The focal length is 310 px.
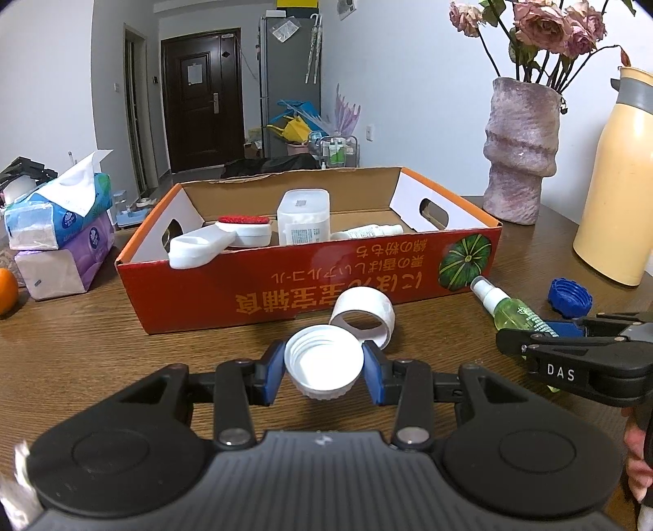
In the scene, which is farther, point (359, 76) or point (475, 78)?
point (359, 76)

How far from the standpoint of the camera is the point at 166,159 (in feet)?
12.790

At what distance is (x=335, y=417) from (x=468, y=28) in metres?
0.560

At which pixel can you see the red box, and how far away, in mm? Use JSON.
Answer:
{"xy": [285, 282], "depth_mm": 226}

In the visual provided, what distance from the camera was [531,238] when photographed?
39.8 cm

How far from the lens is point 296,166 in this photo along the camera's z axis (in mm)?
1395

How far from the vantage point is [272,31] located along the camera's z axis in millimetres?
2095

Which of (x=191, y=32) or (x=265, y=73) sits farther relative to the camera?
(x=191, y=32)

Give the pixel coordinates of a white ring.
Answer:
(363, 317)

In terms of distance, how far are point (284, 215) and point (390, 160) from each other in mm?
1406

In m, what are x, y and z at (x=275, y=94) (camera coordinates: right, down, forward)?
(-0.453, -1.635, 2.440)

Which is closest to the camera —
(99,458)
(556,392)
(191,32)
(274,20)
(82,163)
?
(99,458)

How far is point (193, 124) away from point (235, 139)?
695 mm

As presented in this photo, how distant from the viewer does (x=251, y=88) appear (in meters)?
3.754

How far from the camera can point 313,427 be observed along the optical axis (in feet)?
0.546

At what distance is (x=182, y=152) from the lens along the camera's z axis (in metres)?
3.939

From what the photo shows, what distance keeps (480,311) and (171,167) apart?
475.6 cm

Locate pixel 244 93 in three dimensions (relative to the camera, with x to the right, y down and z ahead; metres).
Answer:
(-1.162, -2.588, 3.766)

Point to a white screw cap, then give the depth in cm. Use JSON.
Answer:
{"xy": [324, 361], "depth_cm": 13.7}

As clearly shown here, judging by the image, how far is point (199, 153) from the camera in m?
4.030
